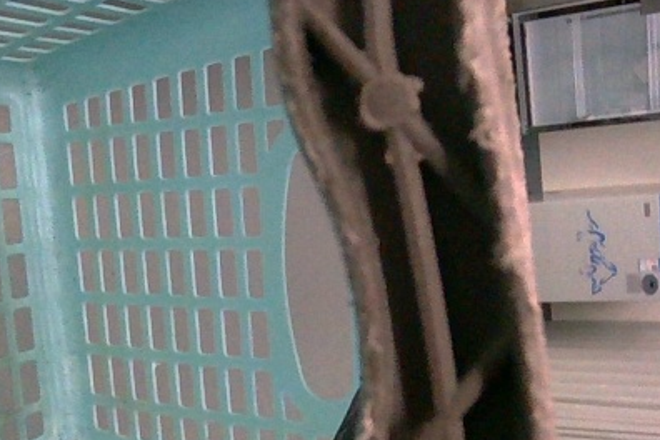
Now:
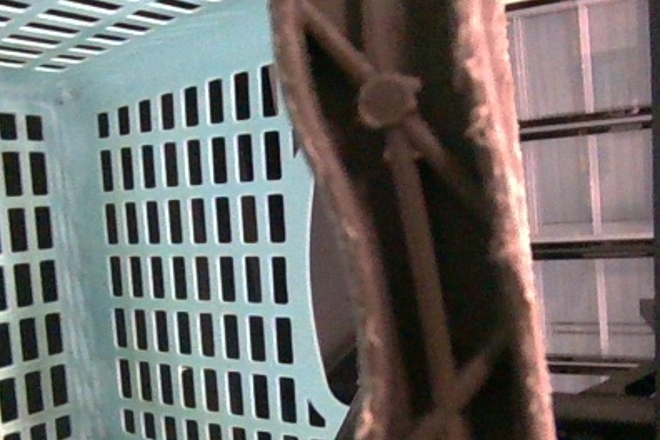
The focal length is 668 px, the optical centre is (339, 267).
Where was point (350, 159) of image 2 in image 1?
moved
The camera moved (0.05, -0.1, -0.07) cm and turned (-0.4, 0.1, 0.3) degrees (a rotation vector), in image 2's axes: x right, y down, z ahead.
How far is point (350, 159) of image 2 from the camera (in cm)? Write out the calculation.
Match in image 1: it moved, so can't triangulate
Depth ≈ 7.9 cm
